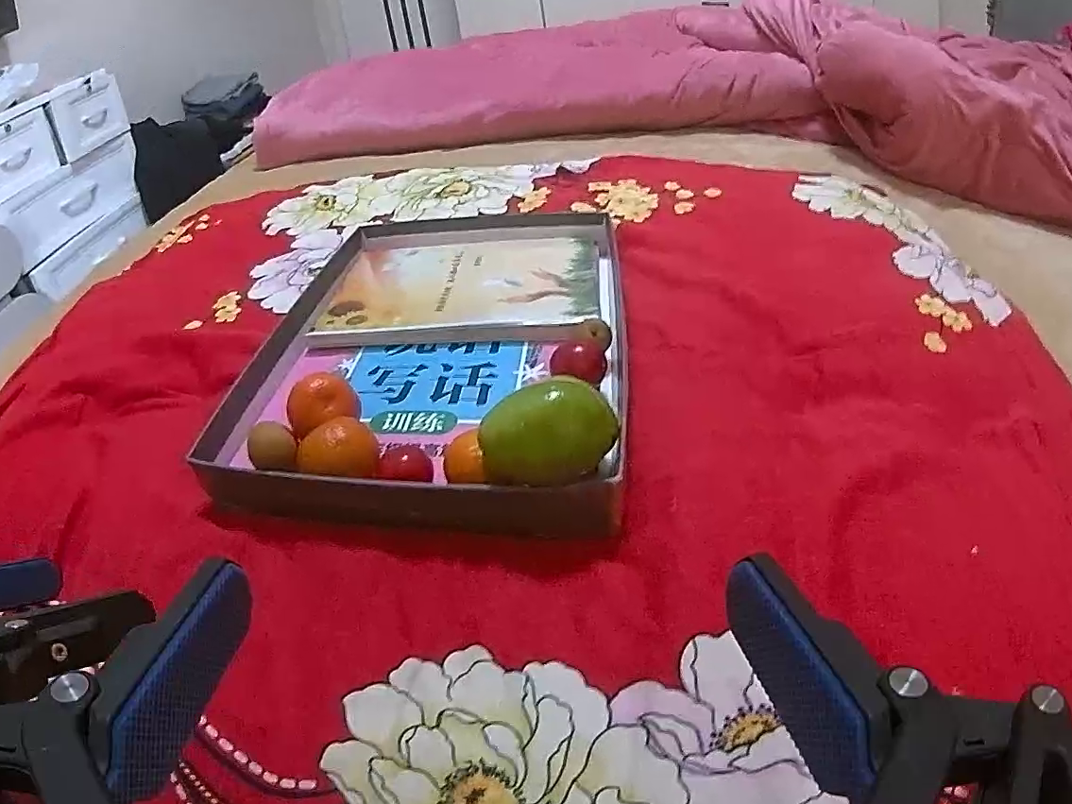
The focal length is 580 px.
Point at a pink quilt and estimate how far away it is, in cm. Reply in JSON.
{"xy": [783, 82], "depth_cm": 67.9}
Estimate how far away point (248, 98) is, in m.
1.995
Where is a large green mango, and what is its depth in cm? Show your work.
Pixel: (549, 432)
Opposite edges: (479, 445), (618, 419)
Span in pixels = √((618 - 479)² + (445 - 419)²) = 141 px
Physical span ≈ 5.9 cm
Distance = focal length · physical span / span in pixels = 580 · 5.9 / 141 = 24.3 cm
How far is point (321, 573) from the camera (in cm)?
25.9
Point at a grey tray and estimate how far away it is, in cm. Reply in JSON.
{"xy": [405, 503], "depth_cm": 26.0}
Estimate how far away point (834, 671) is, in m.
0.069
